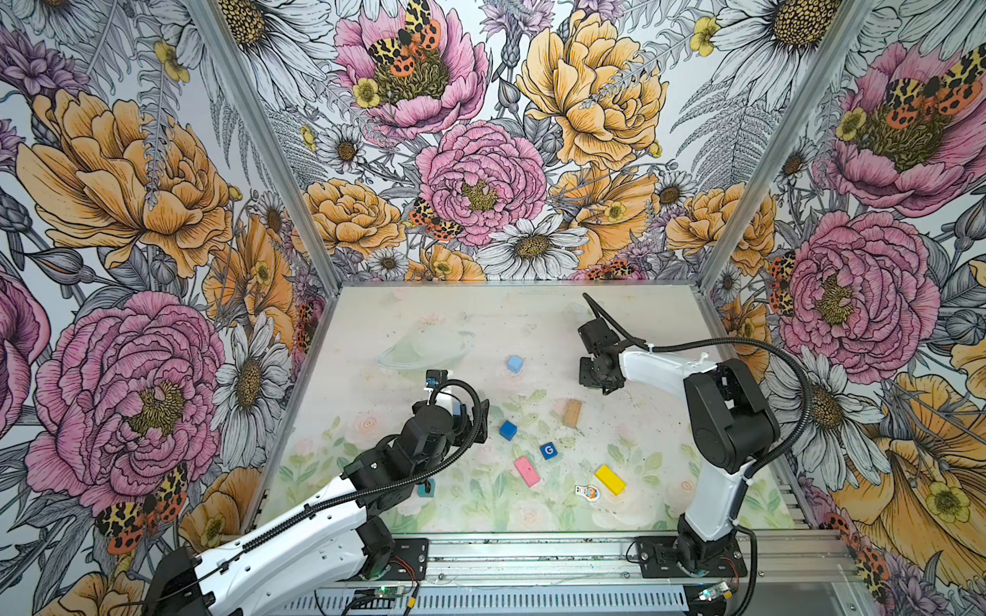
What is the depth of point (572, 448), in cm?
90.1
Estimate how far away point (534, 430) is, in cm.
92.6
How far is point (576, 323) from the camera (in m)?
1.145
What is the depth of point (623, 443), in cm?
91.1
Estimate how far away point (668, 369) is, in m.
0.604
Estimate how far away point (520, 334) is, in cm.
112.5
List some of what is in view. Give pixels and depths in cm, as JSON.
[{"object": "pink rectangular block", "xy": [525, 466], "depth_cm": 86.4}, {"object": "yellow rectangular block", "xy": [605, 470], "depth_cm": 85.9}, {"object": "blue letter G block", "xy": [548, 450], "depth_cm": 88.2}, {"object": "dark blue cube", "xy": [507, 430], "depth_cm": 91.3}]
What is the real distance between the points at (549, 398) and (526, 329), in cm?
22.6
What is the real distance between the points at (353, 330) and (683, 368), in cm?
88.8
